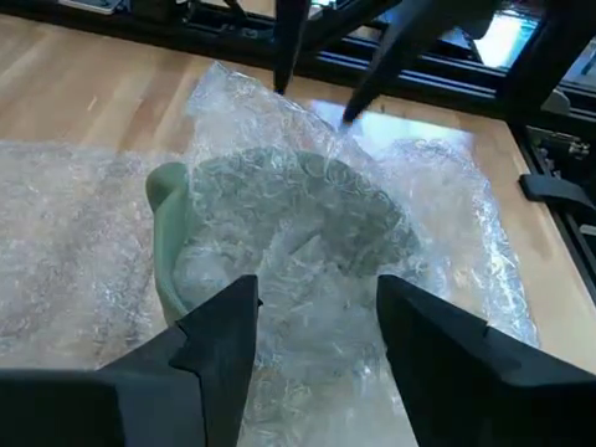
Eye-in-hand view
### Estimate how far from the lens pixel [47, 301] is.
188 millimetres

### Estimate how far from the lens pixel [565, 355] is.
240 millimetres

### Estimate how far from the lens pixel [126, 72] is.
320 millimetres

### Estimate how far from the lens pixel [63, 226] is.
216 millimetres

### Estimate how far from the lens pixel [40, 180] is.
232 millimetres

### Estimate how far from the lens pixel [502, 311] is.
250 millimetres

